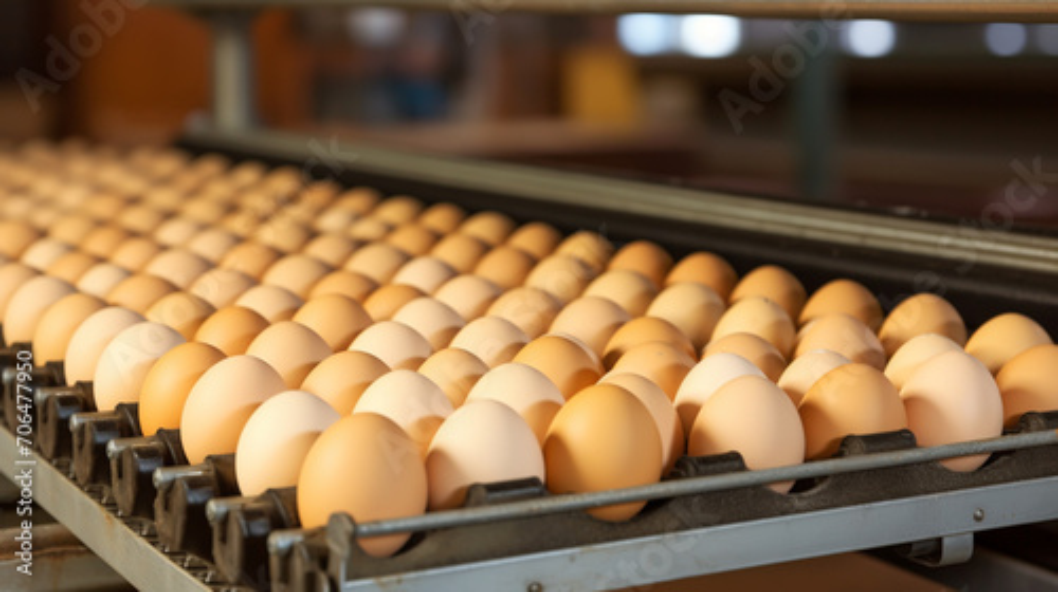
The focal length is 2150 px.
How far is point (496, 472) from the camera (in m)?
0.824
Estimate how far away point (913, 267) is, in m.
1.113
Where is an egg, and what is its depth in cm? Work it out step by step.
Pixel: (362, 478)
Opposite edges: (305, 457), (426, 500)
Apparent span = √((426 - 305)² + (500 - 457)²) = 128 px
Actual span ≈ 4.8 cm
Depth = focal length · actual span / apparent span = 2150 · 4.8 / 128 = 80.6 cm
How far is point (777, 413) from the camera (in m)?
0.867
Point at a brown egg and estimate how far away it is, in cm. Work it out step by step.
Pixel: (849, 409)
Opposite edges: (805, 430), (896, 387)
Apparent span = √((896 - 805)² + (430 - 387)²) = 101 px
Actual span ≈ 4.1 cm
Depth = focal length · actual span / apparent span = 2150 · 4.1 / 101 = 87.3 cm
